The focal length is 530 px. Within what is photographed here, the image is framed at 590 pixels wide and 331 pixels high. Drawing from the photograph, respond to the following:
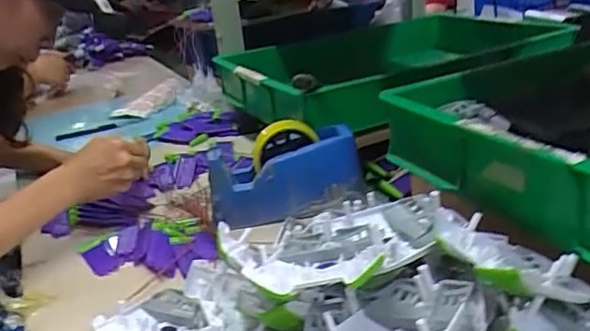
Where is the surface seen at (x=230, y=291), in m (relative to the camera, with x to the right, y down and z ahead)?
(-0.060, 0.117, 0.494)

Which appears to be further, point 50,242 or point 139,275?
point 50,242

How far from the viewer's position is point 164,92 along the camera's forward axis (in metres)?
1.45

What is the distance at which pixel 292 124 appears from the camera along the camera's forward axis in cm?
68.1

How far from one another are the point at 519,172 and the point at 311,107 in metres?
0.37

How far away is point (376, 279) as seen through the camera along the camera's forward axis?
0.40 m

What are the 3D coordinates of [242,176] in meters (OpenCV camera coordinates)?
(-0.072, 0.015, 0.721)

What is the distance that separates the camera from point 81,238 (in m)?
0.70

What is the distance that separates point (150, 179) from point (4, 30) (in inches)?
11.46

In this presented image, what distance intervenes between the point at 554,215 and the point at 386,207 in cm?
13.7

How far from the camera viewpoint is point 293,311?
0.40m

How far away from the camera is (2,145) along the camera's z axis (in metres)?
0.87

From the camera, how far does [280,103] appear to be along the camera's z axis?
0.88 meters

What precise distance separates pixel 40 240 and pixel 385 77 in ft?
1.73

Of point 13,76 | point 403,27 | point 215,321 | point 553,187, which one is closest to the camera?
point 553,187

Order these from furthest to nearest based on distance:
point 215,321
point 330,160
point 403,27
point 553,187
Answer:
1. point 403,27
2. point 330,160
3. point 215,321
4. point 553,187

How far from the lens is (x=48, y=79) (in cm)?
172.8

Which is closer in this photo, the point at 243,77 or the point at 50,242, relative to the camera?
the point at 50,242

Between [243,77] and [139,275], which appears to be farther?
[243,77]

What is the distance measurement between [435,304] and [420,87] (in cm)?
29.2

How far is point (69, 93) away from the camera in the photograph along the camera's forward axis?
1.62 m

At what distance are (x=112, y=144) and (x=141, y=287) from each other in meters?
0.21

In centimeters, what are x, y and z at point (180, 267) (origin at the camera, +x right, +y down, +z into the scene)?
(-13.1, 11.7, 60.7)
